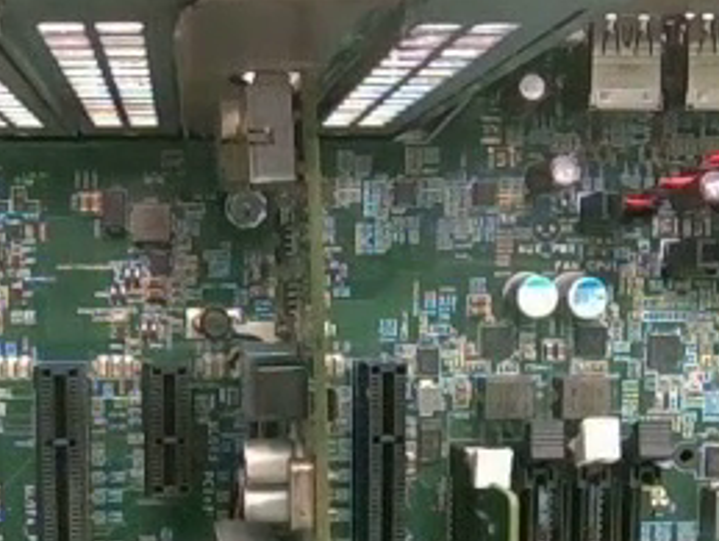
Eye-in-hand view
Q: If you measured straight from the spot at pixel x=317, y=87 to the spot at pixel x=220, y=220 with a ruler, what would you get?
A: About 2.4 in, straight-line.
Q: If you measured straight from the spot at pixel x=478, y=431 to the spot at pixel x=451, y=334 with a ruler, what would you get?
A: About 0.8 in, straight-line.
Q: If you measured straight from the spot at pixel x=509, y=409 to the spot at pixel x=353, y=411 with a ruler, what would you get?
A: About 1.2 in, straight-line.
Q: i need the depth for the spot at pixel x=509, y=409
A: It's 8.5 in away.
